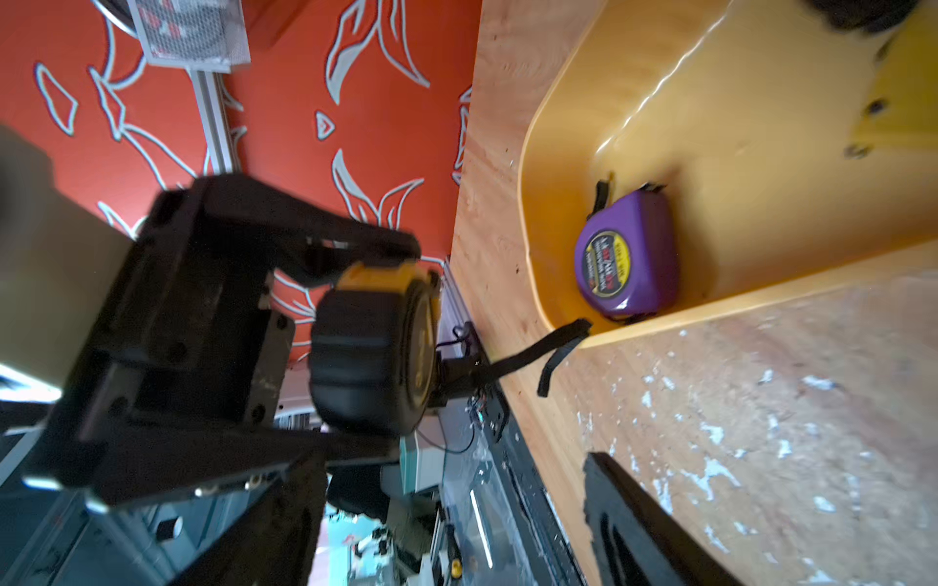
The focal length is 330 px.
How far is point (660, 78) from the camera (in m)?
0.215
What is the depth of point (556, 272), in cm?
25.8
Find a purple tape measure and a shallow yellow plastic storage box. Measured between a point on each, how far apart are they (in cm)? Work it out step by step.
Purple tape measure: at (627, 253), depth: about 20.3 cm
Shallow yellow plastic storage box: at (711, 98), depth: about 18.5 cm
Difference in the image plane: about 8.9 cm
Depth difference = 20.3 - 18.5 = 1.8 cm
Distance = sqrt(difference in the image plane^2 + depth difference^2) = sqrt(8.9^2 + 1.8^2) = 9.1 cm
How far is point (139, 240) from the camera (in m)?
0.118
